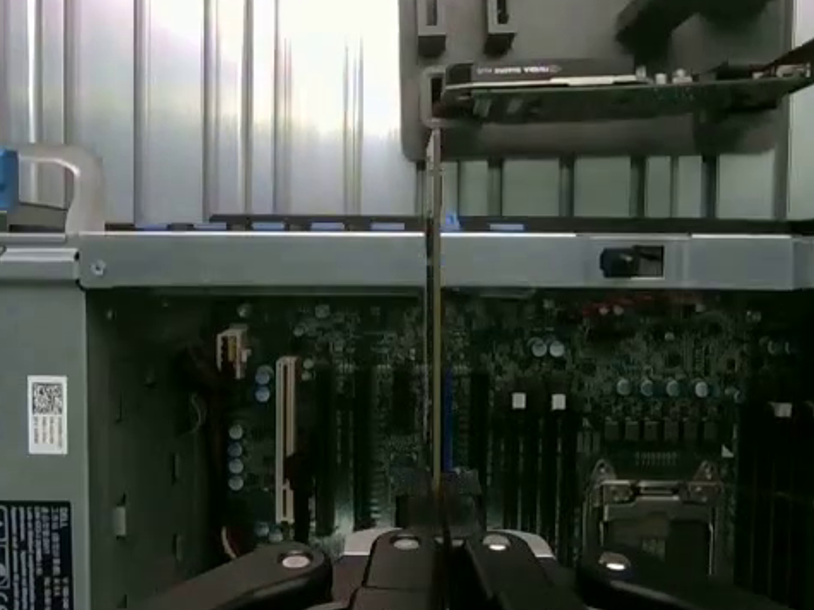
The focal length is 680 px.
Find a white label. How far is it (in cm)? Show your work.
Pixel: (45, 389)
Edges: (47, 376), (47, 453)
Size in the image = 453 - 376 = 77 px
True size: about 2.5 cm
Distance from the camera = focal length * true size / size in the image = 680 * 2.5 / 77 = 22.1 cm
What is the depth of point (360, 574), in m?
0.104
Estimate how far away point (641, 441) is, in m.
0.361
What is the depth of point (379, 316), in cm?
36.3
